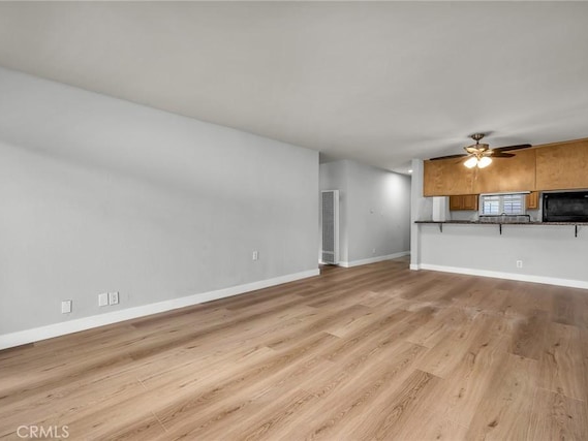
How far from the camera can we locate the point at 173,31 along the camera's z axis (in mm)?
1981

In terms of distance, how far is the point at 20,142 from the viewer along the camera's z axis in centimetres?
252

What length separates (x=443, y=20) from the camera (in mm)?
1900

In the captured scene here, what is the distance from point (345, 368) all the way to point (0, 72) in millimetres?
3896

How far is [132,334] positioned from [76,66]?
100 inches

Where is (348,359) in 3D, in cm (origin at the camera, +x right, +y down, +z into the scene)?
(45, 116, 236)

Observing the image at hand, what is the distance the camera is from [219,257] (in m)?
4.04

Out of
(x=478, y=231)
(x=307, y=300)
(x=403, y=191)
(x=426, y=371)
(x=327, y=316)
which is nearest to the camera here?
(x=426, y=371)

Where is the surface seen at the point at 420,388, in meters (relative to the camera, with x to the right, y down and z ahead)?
(0.87, 1.17, 1.98)

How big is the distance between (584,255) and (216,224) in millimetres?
5956

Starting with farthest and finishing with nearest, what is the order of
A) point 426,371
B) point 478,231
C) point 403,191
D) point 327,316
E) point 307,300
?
point 403,191
point 478,231
point 307,300
point 327,316
point 426,371

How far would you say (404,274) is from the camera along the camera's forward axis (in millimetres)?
5861

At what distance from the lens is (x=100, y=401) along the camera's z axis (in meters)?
1.79

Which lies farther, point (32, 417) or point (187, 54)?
point (187, 54)

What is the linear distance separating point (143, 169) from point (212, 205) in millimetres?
992

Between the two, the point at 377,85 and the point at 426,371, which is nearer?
the point at 426,371

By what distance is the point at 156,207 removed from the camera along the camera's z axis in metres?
3.39

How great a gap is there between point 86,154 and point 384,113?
3.43 meters

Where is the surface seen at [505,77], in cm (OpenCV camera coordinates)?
(195, -131, 267)

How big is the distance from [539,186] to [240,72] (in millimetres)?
5451

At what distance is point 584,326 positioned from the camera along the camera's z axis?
10.3ft

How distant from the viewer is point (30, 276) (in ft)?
8.37

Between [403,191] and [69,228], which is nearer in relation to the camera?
[69,228]
